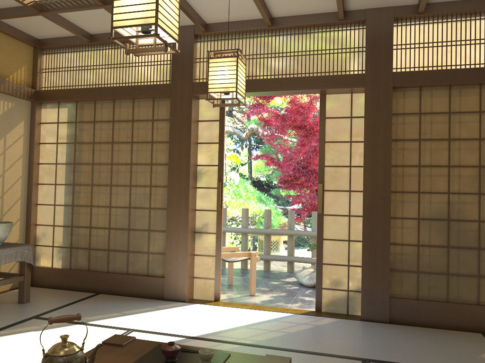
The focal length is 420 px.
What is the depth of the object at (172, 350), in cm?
203.2
